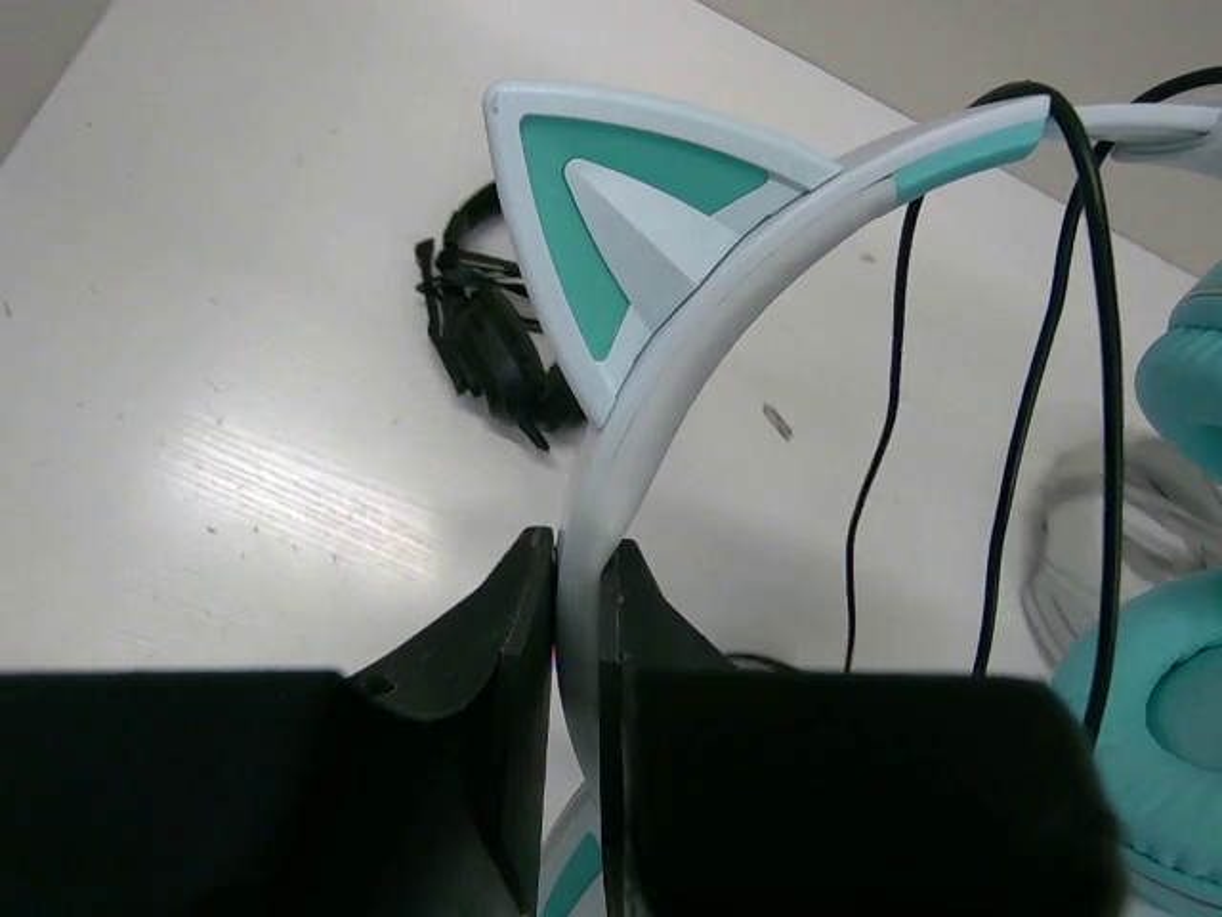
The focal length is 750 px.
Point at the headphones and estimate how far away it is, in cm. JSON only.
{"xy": [482, 333], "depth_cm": 45.7}
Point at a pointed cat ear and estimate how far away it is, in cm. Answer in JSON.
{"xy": [631, 191], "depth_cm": 11.9}
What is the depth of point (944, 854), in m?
0.030
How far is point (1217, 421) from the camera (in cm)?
13.9
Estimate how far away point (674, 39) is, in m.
0.604
